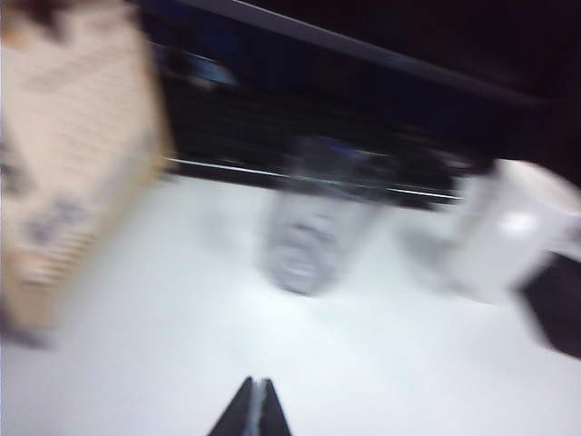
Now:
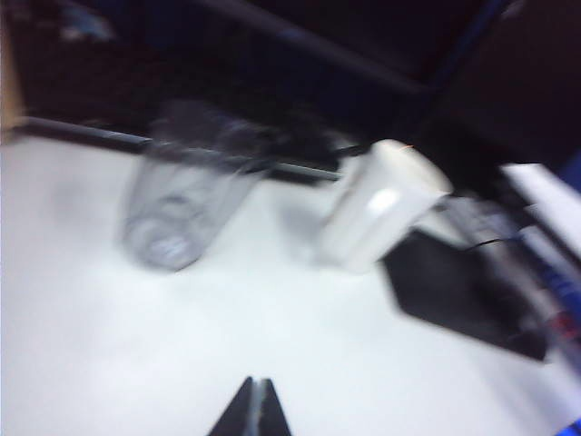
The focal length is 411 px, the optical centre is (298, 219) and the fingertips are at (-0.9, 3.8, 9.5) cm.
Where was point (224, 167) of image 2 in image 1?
[348, 197]
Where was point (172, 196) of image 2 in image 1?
[304, 224]
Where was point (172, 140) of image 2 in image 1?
[305, 175]
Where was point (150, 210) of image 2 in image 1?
[286, 237]
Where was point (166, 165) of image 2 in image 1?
[299, 197]
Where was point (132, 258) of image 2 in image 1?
[273, 281]
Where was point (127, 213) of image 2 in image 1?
[268, 241]
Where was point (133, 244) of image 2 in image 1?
[272, 268]
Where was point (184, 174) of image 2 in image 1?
[315, 205]
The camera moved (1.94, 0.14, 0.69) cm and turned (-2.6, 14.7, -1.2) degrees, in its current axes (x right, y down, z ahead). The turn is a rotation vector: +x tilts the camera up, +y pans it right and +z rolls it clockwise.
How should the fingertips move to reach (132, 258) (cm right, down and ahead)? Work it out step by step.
Same point in image 1: (273, 281)
Lens distortion: small
With the camera's turn undone = (273, 281) rotated by (2.6, -14.7, 1.2) degrees = (162, 263)
Parallax in x = 162 - 132 = 30 px
Pixels from centre = 162 - 298 = -136 px
Depth = (focal length × move right - pixels from centre × move ahead) / parallax = (411 × 1.94 - (-136) × 0.69) / 30 = (797.34 - (-93.84)) / 30 = 891.18 / 30 = 29.7 cm
Right of the camera = (x - centre x) × depth / focal length = (132 - 298) × 29.7 / 411 = -12.0 cm
Down from the camera = (y - centre y) × depth / focal length = (258 - 219) × 29.7 / 411 = 2.8 cm
Offset = (right, down, depth) - fingertips = (-12.0, 2.8, 29.7) - (-0.9, 3.8, 9.5) = (-11.1, -1.0, 20.2) cm
Would the fingertips close on that exact spot? no
